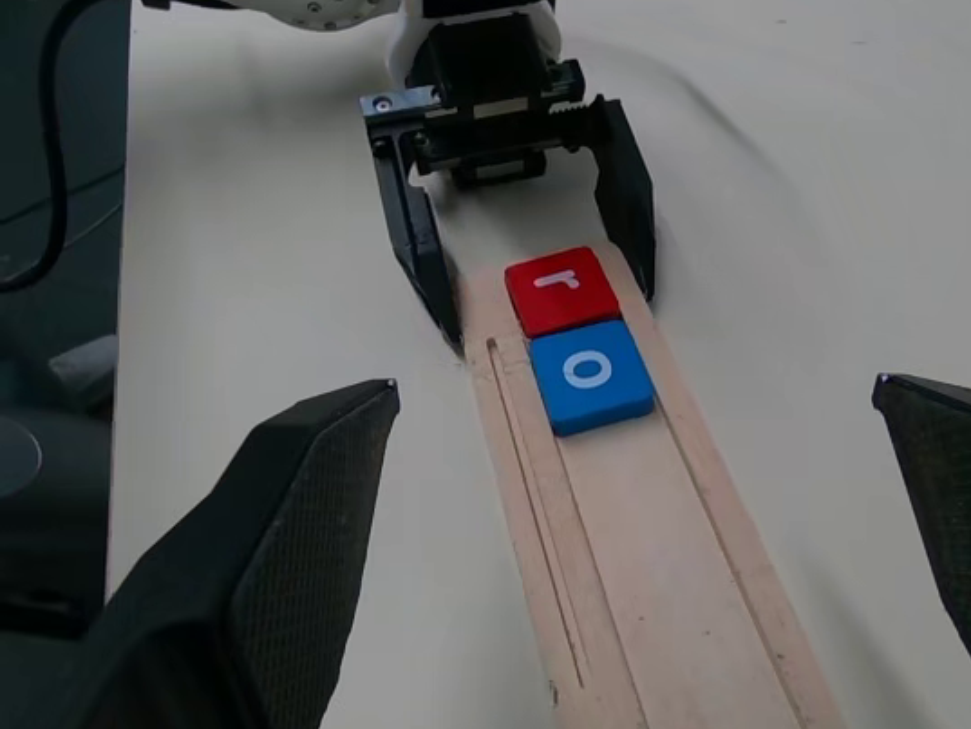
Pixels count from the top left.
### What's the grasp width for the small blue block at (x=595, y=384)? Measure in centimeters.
About 3.2cm

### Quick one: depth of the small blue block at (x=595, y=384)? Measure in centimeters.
About 21.0cm

